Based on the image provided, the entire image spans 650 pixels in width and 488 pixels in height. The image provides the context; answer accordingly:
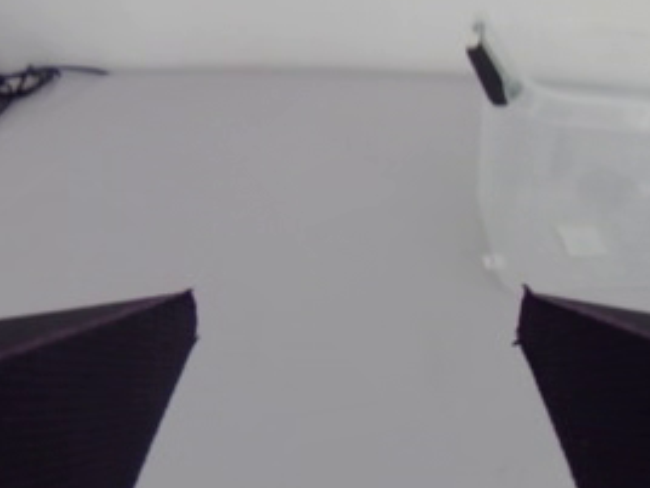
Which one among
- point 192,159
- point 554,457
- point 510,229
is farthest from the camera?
point 192,159

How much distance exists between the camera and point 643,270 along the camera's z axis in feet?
1.317

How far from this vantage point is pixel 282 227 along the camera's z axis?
0.479 meters

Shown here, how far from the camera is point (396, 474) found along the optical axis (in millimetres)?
305

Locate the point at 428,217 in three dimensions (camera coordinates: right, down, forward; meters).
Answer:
(0.093, -0.023, 0.489)

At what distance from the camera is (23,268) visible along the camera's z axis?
429 millimetres

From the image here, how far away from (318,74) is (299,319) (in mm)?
437

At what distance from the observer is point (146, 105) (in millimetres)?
654

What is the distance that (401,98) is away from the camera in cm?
67.1

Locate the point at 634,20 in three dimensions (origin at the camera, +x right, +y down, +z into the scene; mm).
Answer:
(451, -313, 660)

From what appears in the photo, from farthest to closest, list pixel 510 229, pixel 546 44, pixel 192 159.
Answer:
1. pixel 192 159
2. pixel 546 44
3. pixel 510 229

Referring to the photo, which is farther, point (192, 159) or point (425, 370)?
point (192, 159)

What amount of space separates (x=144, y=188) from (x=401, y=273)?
264mm

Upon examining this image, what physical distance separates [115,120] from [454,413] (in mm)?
515

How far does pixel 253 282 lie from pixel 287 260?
0.036 m

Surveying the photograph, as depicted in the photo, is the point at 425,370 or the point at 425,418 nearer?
the point at 425,418

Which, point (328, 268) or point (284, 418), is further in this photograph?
point (328, 268)

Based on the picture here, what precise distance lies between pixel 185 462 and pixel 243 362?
0.277 ft

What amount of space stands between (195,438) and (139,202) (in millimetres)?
260

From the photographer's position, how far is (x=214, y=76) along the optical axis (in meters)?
0.726

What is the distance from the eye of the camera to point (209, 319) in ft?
1.305

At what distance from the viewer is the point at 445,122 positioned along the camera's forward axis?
0.625 meters

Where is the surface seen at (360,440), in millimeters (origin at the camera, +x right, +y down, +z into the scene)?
(20, 121, 323)
